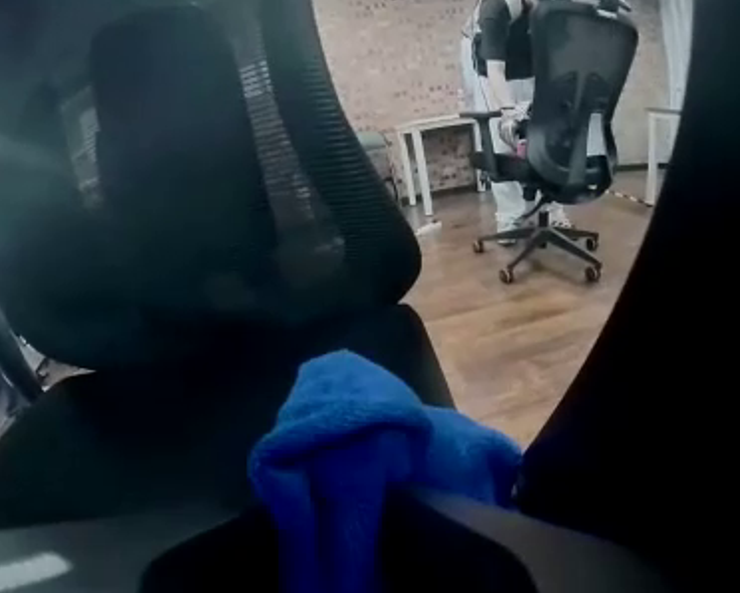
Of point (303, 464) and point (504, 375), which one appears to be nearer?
point (303, 464)

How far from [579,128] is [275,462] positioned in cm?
132.1

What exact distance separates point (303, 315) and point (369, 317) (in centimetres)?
5.9

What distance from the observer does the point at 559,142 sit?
0.948m

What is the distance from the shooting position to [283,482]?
70 millimetres

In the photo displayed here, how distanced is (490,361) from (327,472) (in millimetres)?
927

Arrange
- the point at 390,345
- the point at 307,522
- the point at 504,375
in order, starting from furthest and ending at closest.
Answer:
the point at 504,375, the point at 390,345, the point at 307,522

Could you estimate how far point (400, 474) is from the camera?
81 mm

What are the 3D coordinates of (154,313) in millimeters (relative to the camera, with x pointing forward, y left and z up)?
(247, 206, -12)

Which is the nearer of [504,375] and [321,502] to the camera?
[321,502]

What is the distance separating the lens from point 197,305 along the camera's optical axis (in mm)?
247

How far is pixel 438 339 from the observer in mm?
1051

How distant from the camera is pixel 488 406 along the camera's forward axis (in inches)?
29.59

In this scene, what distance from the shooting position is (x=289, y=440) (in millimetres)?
74

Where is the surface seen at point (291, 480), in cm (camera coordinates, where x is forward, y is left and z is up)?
(7.1, 2.1, -5.0)

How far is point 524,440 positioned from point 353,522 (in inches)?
29.06

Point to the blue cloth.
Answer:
(347, 436)

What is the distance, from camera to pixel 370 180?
0.694 feet
